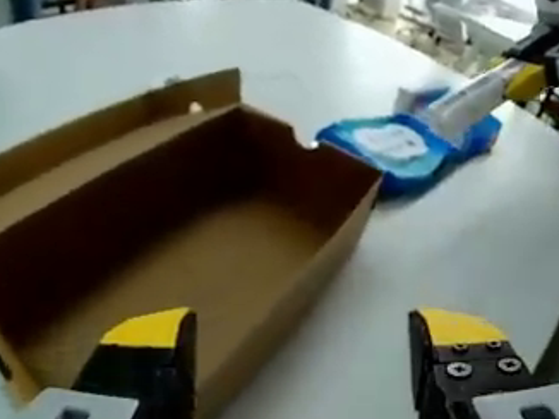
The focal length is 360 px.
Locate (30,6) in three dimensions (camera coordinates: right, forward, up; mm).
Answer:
(-1836, 1830, 1338)

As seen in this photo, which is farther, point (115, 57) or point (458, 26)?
point (458, 26)

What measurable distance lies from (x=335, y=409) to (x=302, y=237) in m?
0.159

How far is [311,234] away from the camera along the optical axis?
33.9cm

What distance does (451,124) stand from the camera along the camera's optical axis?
277 millimetres

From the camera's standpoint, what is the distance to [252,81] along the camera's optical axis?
22.70 inches

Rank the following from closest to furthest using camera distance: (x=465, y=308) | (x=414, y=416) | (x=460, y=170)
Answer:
1. (x=414, y=416)
2. (x=465, y=308)
3. (x=460, y=170)

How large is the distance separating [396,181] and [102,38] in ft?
2.220

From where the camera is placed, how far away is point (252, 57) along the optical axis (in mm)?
661

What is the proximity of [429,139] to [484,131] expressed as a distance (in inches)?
4.50

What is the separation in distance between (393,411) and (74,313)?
24.4cm

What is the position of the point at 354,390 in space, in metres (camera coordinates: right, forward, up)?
(0.051, 0.237, -0.134)

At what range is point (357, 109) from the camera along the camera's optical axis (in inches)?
21.89

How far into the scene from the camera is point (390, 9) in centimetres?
402.9

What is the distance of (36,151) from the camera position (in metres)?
0.313

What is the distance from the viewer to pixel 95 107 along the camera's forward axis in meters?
0.456

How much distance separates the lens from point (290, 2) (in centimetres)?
110.9

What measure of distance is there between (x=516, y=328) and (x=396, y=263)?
5.51 inches

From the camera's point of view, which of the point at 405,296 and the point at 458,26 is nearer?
the point at 405,296

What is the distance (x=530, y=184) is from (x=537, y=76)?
274 millimetres

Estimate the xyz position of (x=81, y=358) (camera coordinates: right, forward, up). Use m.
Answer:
(-0.141, 0.216, -0.110)

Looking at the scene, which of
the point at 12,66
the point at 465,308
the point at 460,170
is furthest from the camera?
the point at 12,66
